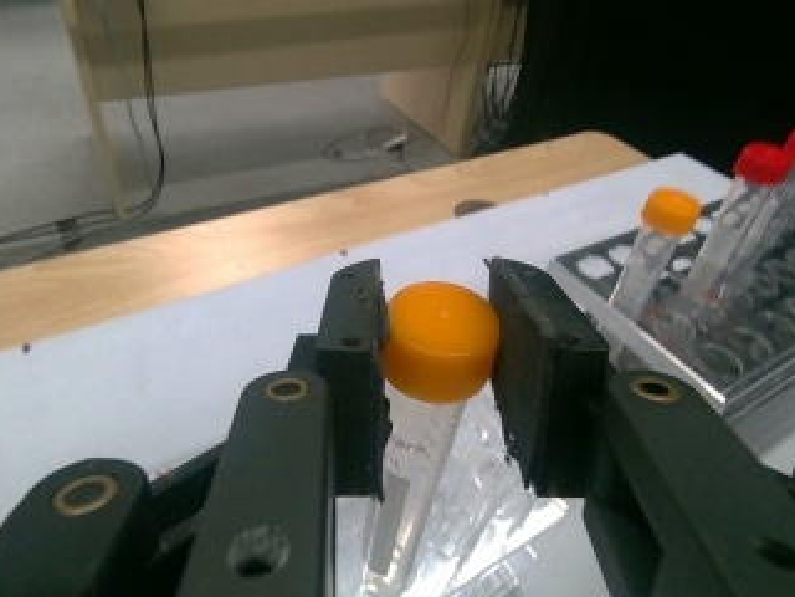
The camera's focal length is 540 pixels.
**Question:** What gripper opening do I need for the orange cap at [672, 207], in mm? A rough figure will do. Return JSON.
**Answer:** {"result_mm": 19}

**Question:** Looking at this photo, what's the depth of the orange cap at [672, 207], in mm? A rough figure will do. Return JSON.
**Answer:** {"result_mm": 220}

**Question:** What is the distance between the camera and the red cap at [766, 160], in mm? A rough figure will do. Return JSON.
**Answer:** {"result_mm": 244}

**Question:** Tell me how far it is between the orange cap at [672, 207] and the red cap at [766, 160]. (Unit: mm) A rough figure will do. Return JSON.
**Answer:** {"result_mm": 66}

